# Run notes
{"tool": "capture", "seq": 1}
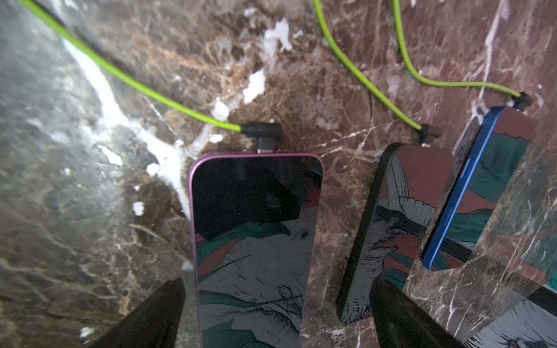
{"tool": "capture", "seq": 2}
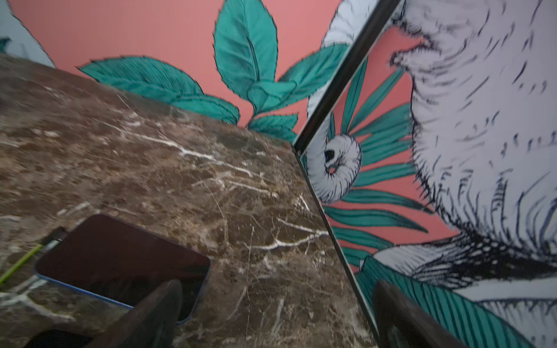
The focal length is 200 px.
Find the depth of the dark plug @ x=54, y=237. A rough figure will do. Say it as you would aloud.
Nineteen centimetres
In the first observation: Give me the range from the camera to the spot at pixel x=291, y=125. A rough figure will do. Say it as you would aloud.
Eleven centimetres
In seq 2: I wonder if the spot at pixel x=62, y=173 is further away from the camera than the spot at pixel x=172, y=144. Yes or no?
No
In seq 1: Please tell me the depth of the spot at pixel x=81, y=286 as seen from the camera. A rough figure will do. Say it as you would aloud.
Nine centimetres
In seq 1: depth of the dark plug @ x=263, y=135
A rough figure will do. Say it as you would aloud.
Ten centimetres
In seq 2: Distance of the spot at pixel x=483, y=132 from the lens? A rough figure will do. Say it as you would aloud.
Twenty-eight centimetres
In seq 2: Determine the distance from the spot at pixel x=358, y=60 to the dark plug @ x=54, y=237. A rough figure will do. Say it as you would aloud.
Sixty-three centimetres
